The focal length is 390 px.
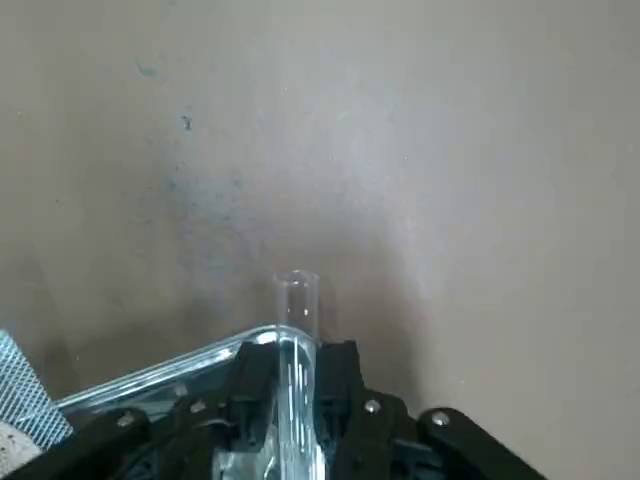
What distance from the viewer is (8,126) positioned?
0.645 feet

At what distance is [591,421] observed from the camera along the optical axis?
0.623ft

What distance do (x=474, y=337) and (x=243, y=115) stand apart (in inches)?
6.28

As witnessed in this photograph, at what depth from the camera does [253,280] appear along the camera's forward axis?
0.635ft

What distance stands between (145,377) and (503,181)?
0.202 m

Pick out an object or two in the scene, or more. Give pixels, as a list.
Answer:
- clear glass test tube (297, 331)

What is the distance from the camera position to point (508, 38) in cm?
18.9

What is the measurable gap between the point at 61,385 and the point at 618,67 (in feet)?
1.056

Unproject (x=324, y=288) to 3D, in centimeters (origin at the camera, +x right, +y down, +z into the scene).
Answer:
(0.1, 2.2, 19.3)

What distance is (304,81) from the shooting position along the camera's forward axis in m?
0.192

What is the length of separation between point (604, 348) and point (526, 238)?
0.219 ft

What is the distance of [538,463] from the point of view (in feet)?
0.626

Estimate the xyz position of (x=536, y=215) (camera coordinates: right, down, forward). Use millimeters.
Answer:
(105, -14, 190)

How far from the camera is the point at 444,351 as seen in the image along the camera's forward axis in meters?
0.191

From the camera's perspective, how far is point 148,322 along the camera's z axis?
7.69 inches
